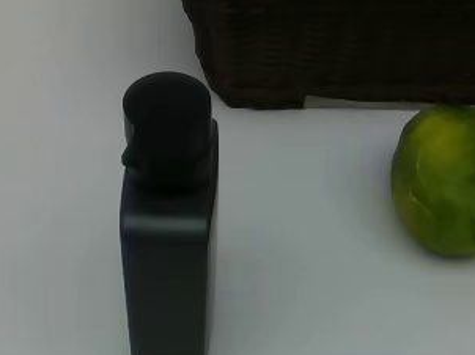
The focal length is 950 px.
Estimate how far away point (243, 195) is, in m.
0.505
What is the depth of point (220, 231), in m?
0.489
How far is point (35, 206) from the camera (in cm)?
49.3
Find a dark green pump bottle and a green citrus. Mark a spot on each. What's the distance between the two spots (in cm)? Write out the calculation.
Dark green pump bottle: at (170, 244), depth ≈ 35.1 cm
Green citrus: at (463, 179), depth ≈ 44.5 cm
Difference across the image ≈ 13.6 cm
Depth difference = 44.5 − 35.1 = 9.4 cm
Total distance = √(difference across the image² + depth difference²) = √(13.6² + 9.4²) = 16.5 cm
